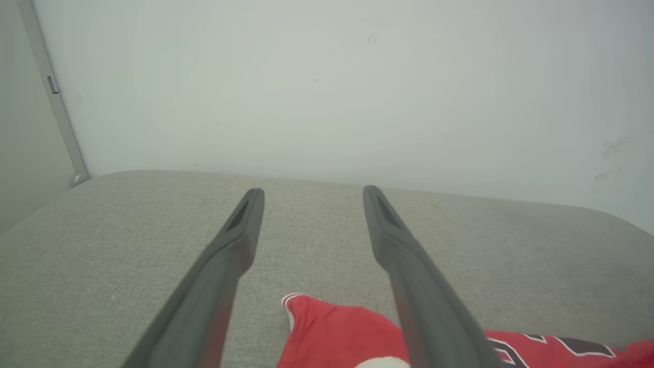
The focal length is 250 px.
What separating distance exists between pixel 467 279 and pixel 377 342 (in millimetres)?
160

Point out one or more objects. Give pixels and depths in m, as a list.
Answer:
- pale wall (327, 76): 0.541 m

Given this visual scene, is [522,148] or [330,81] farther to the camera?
[522,148]

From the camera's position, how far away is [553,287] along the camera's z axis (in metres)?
0.29

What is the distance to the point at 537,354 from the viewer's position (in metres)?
0.21

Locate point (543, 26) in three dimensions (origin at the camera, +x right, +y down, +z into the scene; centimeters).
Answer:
(46.3, -31.3, 51.0)

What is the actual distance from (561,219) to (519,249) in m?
0.20

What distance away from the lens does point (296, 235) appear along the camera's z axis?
1.057 ft

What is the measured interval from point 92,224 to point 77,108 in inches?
16.99

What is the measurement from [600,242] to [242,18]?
75.3 centimetres

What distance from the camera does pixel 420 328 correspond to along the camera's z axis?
0.06m

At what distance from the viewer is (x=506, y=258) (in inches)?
12.92

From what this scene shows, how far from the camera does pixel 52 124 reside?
1.719 ft

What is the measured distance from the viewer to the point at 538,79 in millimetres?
559

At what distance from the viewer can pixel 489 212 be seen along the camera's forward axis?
0.44m

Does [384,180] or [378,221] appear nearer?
[378,221]

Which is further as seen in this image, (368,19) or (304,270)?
(368,19)

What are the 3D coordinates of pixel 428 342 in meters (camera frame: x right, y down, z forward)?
(0.022, 0.036, 0.053)
